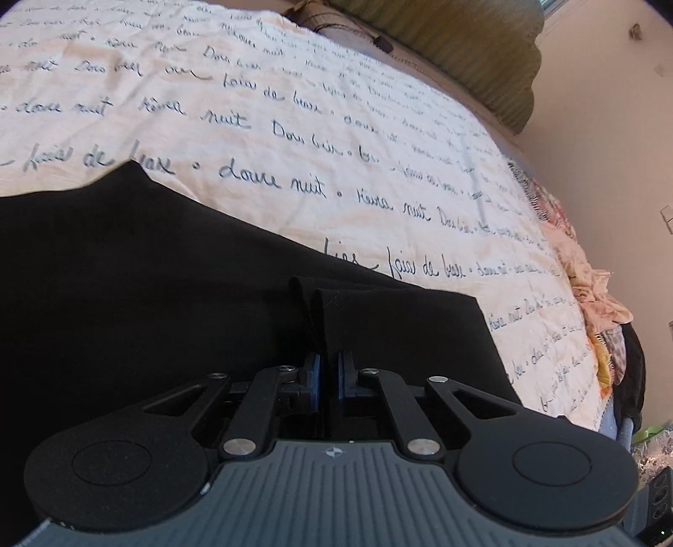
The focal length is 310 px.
In the real scene, the black pants @ (147, 286) and the point at (182, 248) are separated by 3.1 centimetres, point to point.
Going straight from the point at (146, 243) to the point at (195, 116) covers 13.2 centimetres.
Between the point at (232, 49) and the point at (114, 236), the one that lies farther from the camera is the point at (232, 49).
